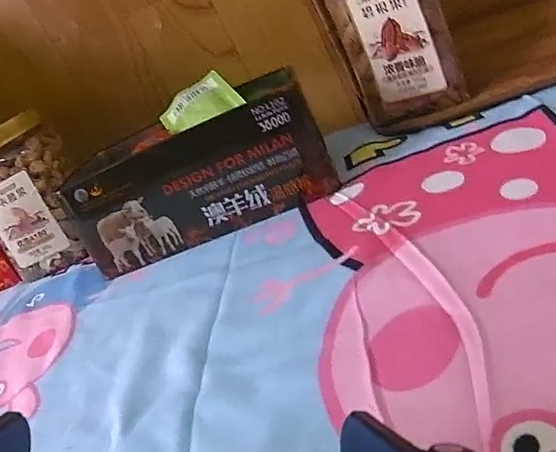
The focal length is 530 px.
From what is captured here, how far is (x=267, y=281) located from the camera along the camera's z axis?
0.305m

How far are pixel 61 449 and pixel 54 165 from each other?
0.308 meters

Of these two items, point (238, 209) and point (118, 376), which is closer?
point (118, 376)

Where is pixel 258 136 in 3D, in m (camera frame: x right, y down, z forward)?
(-0.012, -0.060, 0.362)

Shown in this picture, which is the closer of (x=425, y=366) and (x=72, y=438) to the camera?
(x=425, y=366)

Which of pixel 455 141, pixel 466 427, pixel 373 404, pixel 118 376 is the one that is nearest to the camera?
pixel 466 427

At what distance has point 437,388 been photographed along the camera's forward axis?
0.192m

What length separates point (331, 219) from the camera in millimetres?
342

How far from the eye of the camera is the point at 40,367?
1.056 feet

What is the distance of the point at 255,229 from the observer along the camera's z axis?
0.375m

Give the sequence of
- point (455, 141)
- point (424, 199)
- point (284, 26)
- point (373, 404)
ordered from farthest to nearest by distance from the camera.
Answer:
point (284, 26)
point (455, 141)
point (424, 199)
point (373, 404)

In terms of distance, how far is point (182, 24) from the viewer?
1.695 feet

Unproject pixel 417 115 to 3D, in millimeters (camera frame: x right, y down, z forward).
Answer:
(118, -93, 436)

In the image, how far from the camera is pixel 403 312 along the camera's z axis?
237 millimetres

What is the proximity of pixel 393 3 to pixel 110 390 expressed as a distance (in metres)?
0.347

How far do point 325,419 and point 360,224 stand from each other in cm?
14.5

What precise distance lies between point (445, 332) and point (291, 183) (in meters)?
0.186

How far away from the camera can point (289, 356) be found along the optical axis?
0.241 meters

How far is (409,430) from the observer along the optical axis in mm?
181

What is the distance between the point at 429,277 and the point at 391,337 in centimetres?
4.0

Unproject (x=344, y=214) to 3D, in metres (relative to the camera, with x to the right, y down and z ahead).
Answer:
(0.042, -0.007, 0.341)

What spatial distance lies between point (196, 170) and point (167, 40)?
0.224 m

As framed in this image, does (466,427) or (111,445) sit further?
(111,445)
